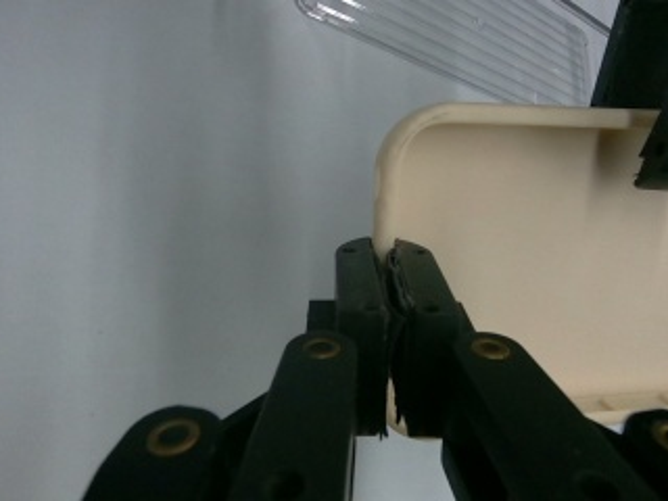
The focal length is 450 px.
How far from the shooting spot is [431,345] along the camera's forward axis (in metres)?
0.074

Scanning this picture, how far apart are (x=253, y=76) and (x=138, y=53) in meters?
0.045

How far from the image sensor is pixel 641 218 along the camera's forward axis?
11.9 cm

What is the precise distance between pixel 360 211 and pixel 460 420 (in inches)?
5.82

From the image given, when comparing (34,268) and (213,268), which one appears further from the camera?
(213,268)

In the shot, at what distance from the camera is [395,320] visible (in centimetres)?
8.0

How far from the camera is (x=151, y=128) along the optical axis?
16.6 centimetres

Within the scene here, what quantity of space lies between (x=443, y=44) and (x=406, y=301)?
0.224m

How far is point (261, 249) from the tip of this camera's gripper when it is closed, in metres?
0.079

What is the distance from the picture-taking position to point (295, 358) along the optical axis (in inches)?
2.66

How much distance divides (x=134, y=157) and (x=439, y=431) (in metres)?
0.138

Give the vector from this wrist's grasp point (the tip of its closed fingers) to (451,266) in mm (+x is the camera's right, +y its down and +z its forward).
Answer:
(19, -4, 2)

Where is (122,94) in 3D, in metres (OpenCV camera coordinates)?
(-0.076, -0.056, 0.163)

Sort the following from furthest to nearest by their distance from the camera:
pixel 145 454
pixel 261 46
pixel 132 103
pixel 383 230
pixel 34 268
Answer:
pixel 261 46, pixel 132 103, pixel 34 268, pixel 383 230, pixel 145 454

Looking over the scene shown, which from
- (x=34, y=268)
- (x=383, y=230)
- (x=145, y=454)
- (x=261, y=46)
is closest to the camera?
(x=145, y=454)

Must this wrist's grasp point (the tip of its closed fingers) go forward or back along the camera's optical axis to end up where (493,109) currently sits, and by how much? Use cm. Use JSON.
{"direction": "back", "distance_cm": 2.6}

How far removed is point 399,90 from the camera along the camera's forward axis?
0.769 feet

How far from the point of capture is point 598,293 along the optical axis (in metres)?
0.127

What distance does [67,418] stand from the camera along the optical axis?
0.139 meters

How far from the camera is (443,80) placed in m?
0.253

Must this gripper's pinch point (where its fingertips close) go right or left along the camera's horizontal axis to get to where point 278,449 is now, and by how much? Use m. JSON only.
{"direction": "left", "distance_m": 0.017}

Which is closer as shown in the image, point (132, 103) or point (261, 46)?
point (132, 103)

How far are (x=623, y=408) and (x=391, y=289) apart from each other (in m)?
0.090

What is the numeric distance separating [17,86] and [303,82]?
0.355 ft

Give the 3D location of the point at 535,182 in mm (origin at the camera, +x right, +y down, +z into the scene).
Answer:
(47, -16, 105)

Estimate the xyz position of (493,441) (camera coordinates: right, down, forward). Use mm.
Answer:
(19, 23, 55)
